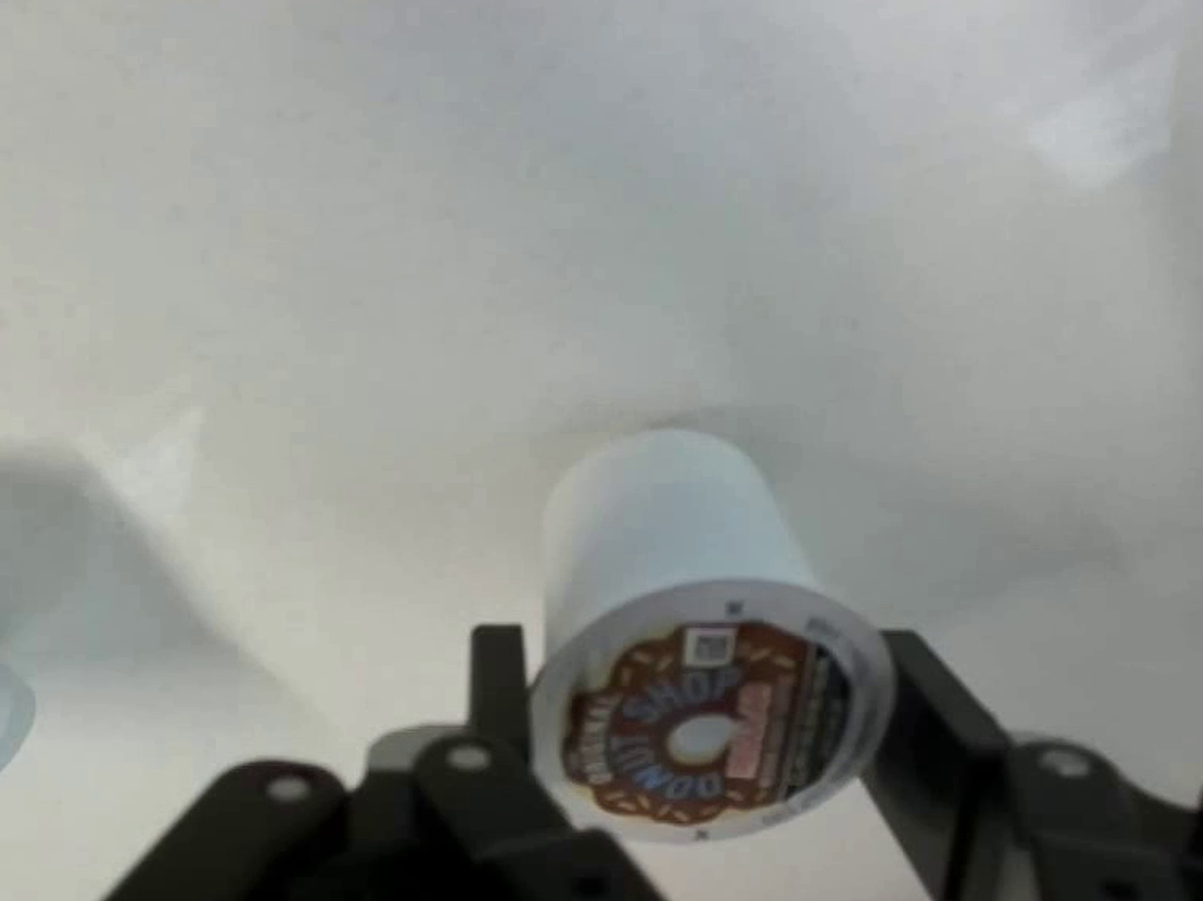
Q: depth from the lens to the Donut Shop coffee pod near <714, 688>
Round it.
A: ~0.15 meters.
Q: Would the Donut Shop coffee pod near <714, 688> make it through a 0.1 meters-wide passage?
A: Yes.
